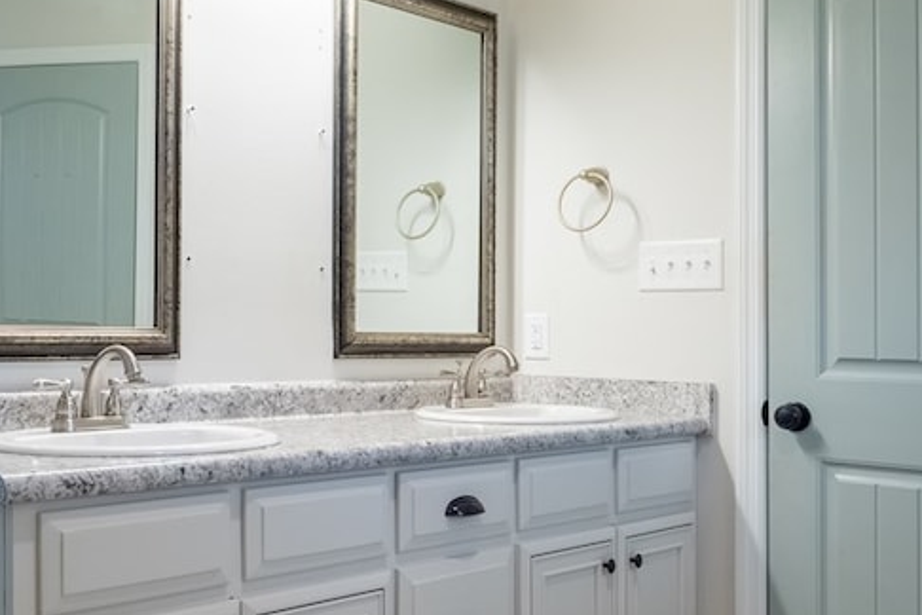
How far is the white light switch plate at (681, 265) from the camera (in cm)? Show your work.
Endpoints: (638, 267), (723, 265)
Actual size ≈ 19.5 cm
Size in the image = √((723 − 638)² + (267 − 265)²) = 85 px
Focal length ≈ 1120 px
Depth = focal length × actual size ÷ size in the image = 1120 × 19.5 ÷ 85 = 256.9 cm
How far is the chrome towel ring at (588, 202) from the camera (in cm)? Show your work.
Endpoints: (585, 167), (585, 236)
Actual size ≈ 16.8 cm
Size in the image = 236 − 167 = 69 px
Depth = focal length × actual size ÷ size in the image = 1120 × 16.8 ÷ 69 = 272.7 cm
